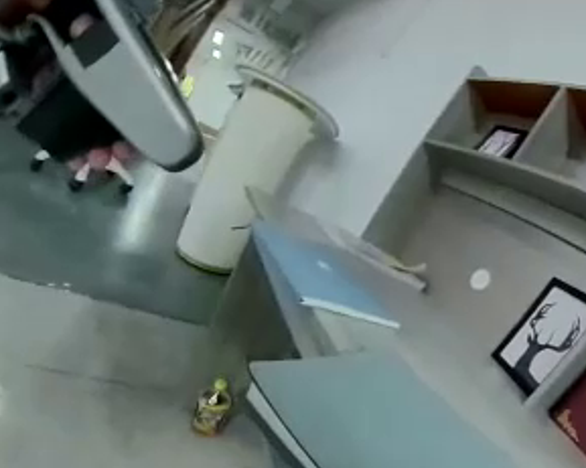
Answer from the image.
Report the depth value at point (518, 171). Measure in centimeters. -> 51.3 centimeters
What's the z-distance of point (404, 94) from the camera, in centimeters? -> 130.5 centimeters
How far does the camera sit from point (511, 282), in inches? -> 20.6 inches
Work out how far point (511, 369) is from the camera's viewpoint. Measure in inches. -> 16.3 inches
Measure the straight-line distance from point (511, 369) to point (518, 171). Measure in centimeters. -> 39.1 centimeters
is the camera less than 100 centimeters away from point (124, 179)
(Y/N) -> N
